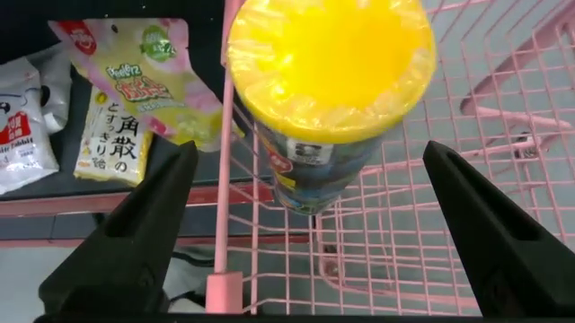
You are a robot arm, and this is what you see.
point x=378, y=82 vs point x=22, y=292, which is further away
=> point x=22, y=292
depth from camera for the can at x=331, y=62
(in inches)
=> 3.6 inches
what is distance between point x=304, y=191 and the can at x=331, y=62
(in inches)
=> 3.5 inches
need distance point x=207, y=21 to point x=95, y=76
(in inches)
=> 6.7 inches
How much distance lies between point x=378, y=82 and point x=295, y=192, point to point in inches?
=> 4.0 inches
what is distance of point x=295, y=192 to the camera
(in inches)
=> 7.0 inches
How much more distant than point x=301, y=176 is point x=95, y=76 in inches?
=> 8.3 inches
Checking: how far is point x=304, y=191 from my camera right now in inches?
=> 6.5 inches
